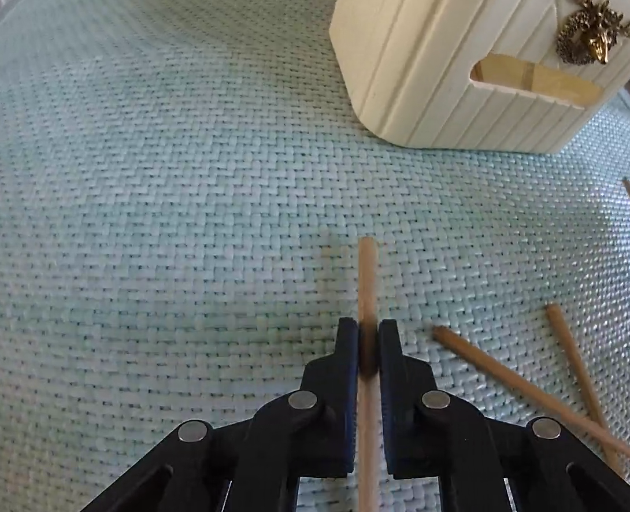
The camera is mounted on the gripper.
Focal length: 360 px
| the pale green woven mat seen at <135, 180> observed depth (centimetres) | 14.2 |
| the wooden chopstick seen at <367, 273> camera range (centimetres) | 13.5 |
| depth order pixel <282, 431> vs the cream ribbed utensil holder seen at <441, 29> - farther | cream ribbed utensil holder seen at <441, 29> |
| range to pixel <173, 382> (centimetres) | 11.3 |
